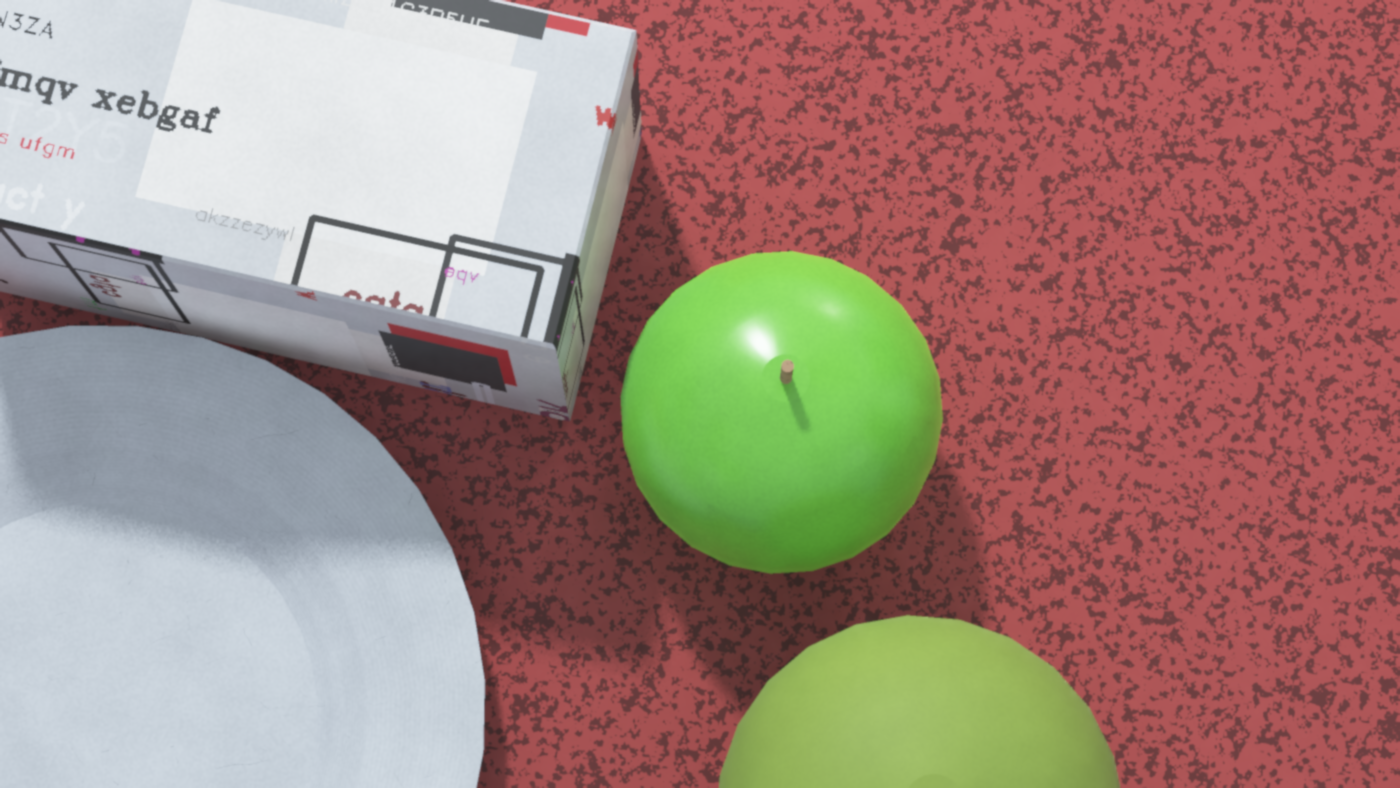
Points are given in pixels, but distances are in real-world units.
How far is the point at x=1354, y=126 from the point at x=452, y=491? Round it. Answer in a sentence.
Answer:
My estimate is 22 centimeters.
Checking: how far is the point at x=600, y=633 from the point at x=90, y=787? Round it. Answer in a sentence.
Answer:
The distance is about 11 centimeters.
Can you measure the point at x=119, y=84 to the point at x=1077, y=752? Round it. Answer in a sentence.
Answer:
It comes to 23 centimeters.
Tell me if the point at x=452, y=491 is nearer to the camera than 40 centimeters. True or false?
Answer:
false
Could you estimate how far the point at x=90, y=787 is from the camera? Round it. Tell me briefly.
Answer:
Close to 59 centimeters.
